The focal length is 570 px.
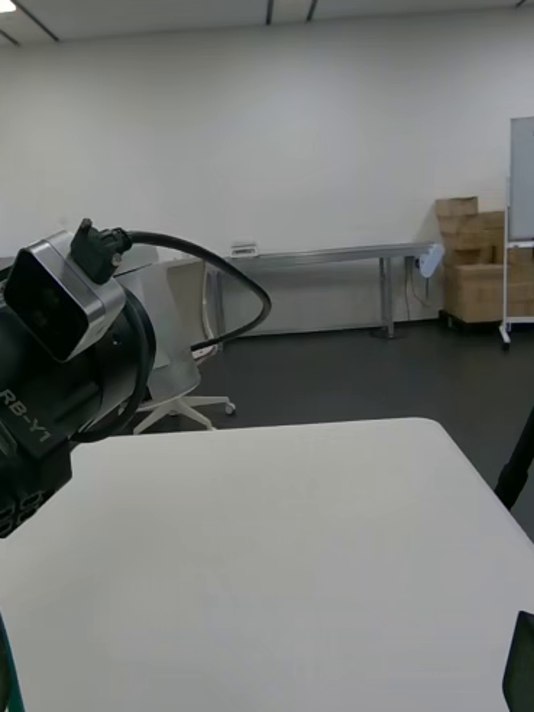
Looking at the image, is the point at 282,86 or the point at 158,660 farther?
the point at 282,86

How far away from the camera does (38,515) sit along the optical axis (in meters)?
0.889

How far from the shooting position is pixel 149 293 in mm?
397

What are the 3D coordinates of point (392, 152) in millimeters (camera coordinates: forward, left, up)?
(5221, -1160, 1879)

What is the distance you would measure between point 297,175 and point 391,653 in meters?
5.093

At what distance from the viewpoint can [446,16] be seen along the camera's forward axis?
16.470 ft

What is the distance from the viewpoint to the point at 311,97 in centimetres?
514.0

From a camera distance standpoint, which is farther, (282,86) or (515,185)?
(282,86)

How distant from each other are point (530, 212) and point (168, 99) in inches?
130.06

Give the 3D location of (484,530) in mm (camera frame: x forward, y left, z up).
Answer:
(764, -291, -234)

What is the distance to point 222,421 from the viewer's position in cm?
351.5

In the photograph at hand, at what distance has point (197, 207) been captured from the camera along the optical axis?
531.5 cm

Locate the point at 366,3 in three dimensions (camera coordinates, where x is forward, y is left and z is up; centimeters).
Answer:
(478.5, -85.1, 300.9)

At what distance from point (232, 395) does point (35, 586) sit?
10.937 feet

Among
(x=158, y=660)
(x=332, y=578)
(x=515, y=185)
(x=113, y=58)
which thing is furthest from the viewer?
(x=113, y=58)

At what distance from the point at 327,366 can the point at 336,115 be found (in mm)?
2355

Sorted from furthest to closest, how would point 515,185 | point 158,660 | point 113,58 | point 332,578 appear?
point 113,58, point 515,185, point 332,578, point 158,660

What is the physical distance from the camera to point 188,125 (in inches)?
204.81

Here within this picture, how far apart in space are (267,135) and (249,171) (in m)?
0.360

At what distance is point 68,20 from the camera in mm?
4731

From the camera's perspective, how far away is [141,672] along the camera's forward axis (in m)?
0.556

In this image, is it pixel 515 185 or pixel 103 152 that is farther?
pixel 103 152

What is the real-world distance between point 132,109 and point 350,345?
116.32 inches
